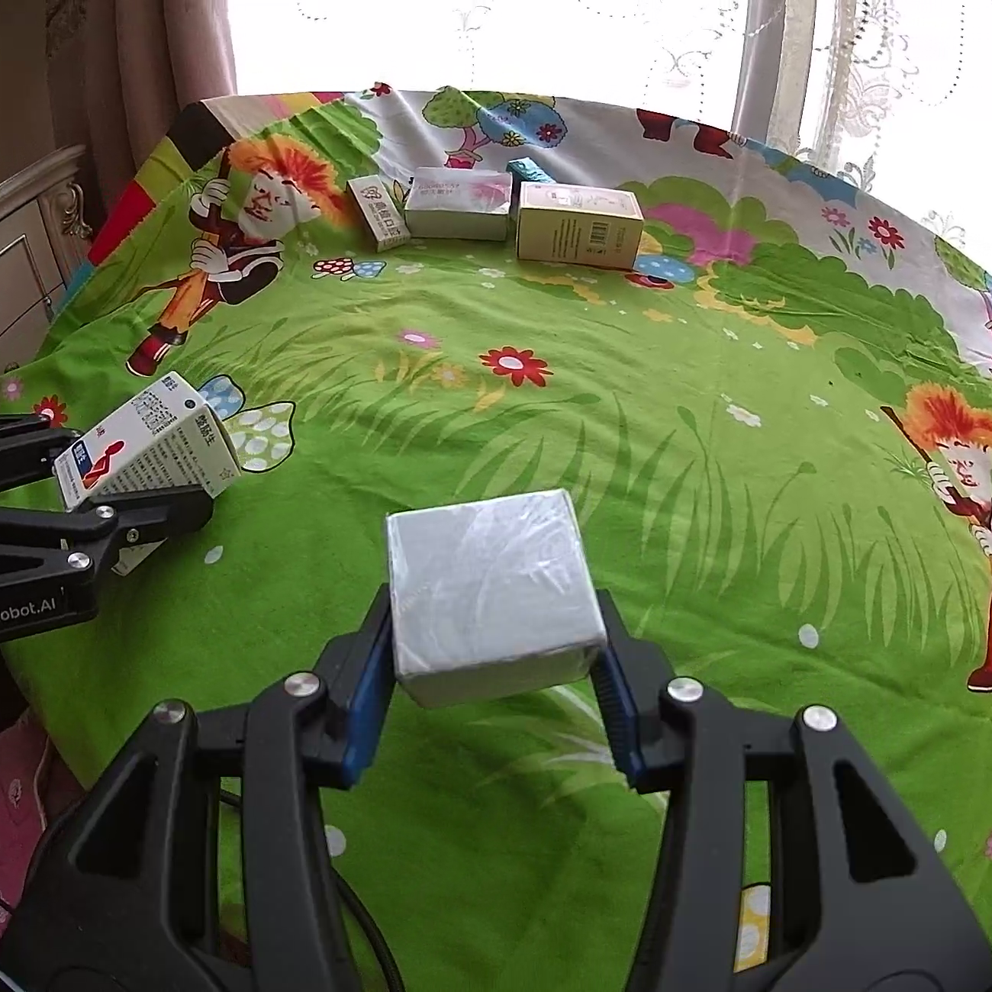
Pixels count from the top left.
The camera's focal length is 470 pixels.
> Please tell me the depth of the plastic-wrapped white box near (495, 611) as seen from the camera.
~3.6 inches
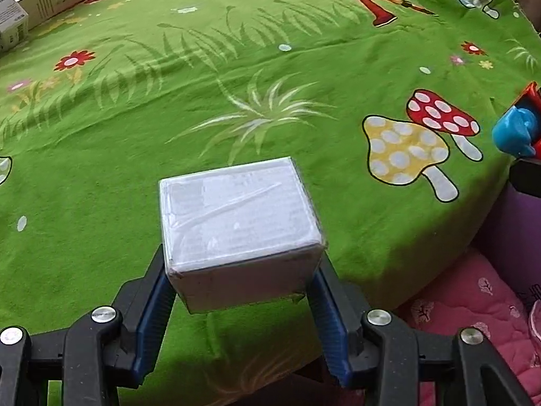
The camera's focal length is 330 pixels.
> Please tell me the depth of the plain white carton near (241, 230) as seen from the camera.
~3.4 inches
